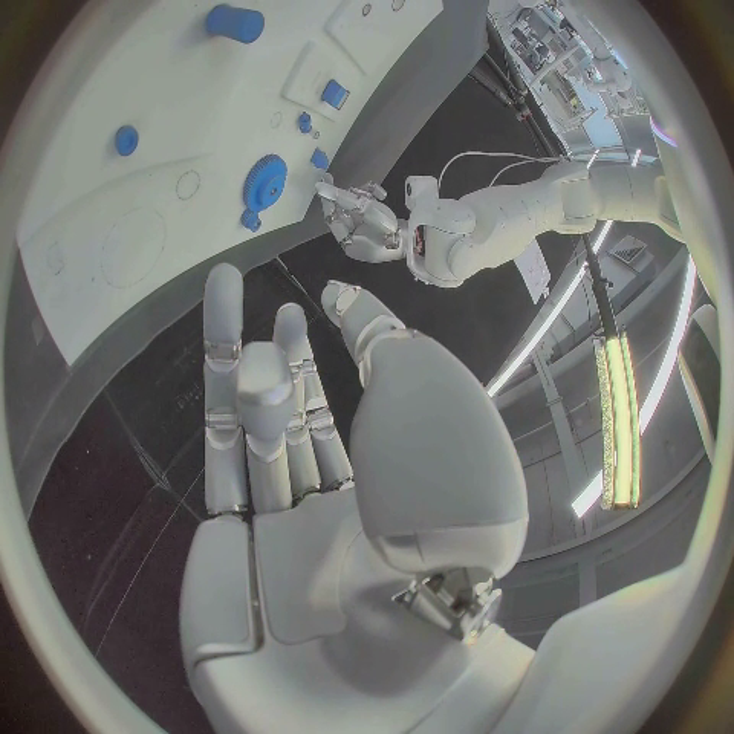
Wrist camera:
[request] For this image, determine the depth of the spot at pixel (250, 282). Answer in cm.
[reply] around 82 cm
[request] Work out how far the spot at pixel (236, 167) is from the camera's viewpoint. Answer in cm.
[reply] around 15 cm
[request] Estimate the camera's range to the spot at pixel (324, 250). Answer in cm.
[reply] around 97 cm
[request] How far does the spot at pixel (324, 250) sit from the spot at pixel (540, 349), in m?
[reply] around 2.80 m
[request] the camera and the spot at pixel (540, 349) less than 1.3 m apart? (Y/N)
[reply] N
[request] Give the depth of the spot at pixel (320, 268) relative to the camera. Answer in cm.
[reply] around 99 cm
